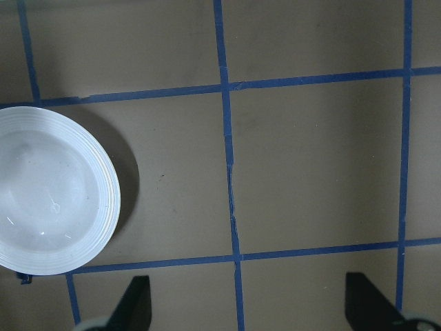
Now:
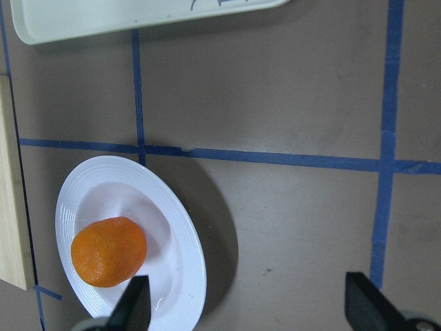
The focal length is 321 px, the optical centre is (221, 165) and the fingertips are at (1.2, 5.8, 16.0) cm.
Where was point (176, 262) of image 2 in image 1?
[85, 192]
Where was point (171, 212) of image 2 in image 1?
[81, 144]
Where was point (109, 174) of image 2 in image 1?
[14, 124]
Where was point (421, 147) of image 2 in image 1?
[240, 73]
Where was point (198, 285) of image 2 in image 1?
[113, 196]
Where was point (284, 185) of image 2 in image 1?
[165, 111]
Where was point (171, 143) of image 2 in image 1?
[68, 94]
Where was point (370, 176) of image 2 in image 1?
[217, 95]
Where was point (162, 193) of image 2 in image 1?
[70, 129]
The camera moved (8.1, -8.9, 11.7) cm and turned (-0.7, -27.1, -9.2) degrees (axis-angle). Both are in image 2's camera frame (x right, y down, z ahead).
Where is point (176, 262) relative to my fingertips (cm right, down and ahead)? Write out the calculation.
Match in image 1: (85, 192)
Lens distortion: small
With the camera's turn undone = (85, 192) rotated by (0.7, 27.1, 9.2) degrees = (242, 177)
Disparity in y = 177 - 262 = -85 px
Pixels from centre = 177 - 165 = 12 px
Depth = (focal length * move down - pixels from centre * move ahead) / disparity = (321 * (-8.9) - 12 * 11.7) / (-85) = (-2856.9 - 140.4) / (-85) = -2997.3 / (-85) = 35.3 cm
Right of the camera ≈ -5.1 cm
Down from the camera ≈ 10.7 cm
From the fingertips = (right, down, depth) - fingertips = (-5.1, 10.7, 35.3) - (1.2, 5.8, 16.0) = (-6.3, 4.9, 19.3) cm
Would closing now pinch that exact spot? no
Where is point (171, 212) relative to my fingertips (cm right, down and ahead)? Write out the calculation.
Match in image 1: (81, 144)
Lens distortion: small
With the camera's turn undone = (81, 144) rotated by (0.7, 27.1, 9.2) degrees = (245, 133)
Disparity in y = 133 - 212 = -79 px
Pixels from centre = 133 - 165 = -32 px
Depth = (focal length * move down - pixels from centre * move ahead) / disparity = (321 * (-8.9) - (-32) * 11.7) / (-79) = (-2856.9 - (-374.4)) / (-79) = -2482.5 / (-79) = 31.4 cm
Right of the camera = (x - centre x) * depth / focal length = (171 - 221) * 31.4 / 321 = -4.9 cm
Down from the camera = (y - centre y) * depth / focal length = (212 - 165) * 31.4 / 321 = 4.6 cm
From the fingertips = (right, down, depth) - fingertips = (-4.9, 4.6, 31.4) - (1.2, 5.8, 16.0) = (-6.1, -1.2, 15.4) cm
Would closing now pinch that exact spot? no
